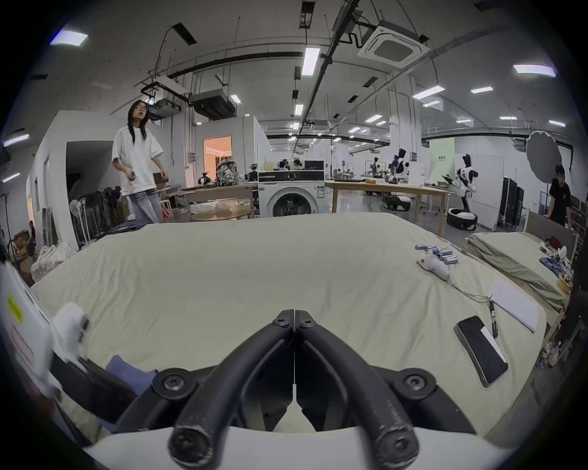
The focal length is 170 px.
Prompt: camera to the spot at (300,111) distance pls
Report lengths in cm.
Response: 601.1 centimeters

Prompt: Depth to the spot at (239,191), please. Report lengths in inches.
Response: 62.6 inches

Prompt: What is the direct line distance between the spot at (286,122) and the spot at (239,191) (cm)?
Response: 730.7 centimeters

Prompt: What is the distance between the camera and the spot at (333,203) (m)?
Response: 1.633 meters

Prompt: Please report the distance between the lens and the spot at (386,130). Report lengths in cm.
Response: 661.6 centimeters

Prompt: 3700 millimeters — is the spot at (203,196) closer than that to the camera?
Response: yes

